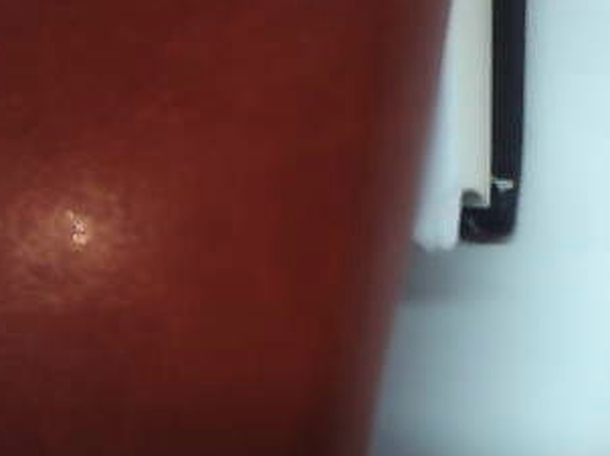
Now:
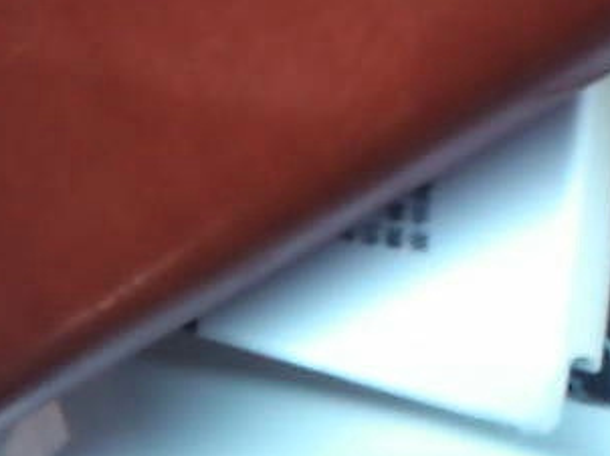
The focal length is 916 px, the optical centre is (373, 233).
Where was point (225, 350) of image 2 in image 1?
hidden
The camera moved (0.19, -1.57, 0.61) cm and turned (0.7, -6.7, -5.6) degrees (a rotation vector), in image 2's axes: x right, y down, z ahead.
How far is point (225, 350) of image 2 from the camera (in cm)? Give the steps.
Same point in image 1: hidden, so can't triangulate
Estimated depth ≈ 15.3 cm
